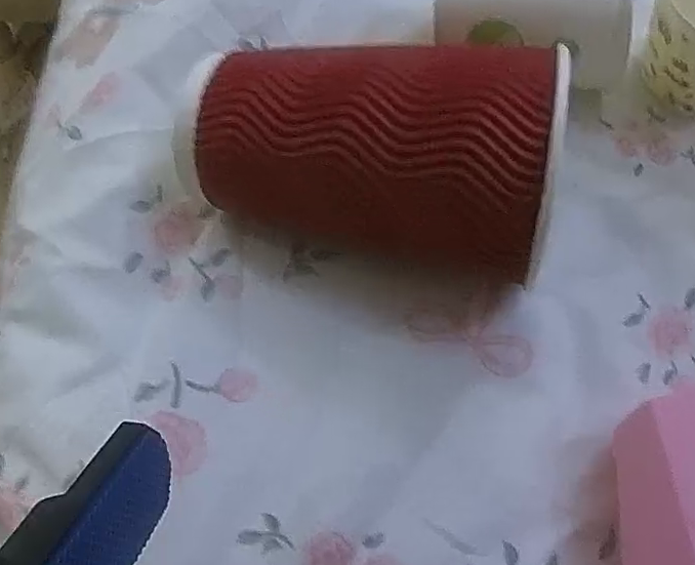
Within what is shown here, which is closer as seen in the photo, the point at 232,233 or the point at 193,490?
the point at 193,490

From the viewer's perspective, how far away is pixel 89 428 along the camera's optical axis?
0.194 m

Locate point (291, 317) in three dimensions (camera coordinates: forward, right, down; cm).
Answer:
(22.6, -2.0, 1.2)

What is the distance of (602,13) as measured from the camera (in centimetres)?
21.8

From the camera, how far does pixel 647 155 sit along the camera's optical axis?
0.836 ft

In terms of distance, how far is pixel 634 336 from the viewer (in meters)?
0.226

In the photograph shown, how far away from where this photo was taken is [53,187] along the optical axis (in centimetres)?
23.1

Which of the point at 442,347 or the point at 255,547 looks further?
the point at 442,347

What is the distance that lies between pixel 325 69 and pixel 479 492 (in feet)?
0.486

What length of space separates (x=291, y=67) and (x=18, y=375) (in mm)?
145

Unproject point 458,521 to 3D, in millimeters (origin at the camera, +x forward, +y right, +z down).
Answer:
(196, 35, 79)

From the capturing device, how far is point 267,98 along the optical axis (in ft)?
0.645

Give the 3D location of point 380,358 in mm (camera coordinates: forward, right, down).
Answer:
(220, 11, 27)

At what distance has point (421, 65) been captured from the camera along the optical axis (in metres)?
0.186

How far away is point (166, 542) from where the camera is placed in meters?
0.184

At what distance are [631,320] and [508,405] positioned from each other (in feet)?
0.206

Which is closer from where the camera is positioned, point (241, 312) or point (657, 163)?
point (241, 312)

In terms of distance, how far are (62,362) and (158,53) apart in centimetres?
13.3

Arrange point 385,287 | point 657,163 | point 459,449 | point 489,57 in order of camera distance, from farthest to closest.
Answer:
point 657,163
point 385,287
point 459,449
point 489,57

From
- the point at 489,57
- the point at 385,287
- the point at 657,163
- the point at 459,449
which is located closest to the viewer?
the point at 489,57

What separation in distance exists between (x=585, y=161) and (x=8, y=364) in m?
0.247

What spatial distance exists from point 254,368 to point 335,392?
29 millimetres

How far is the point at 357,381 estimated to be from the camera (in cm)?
21.6
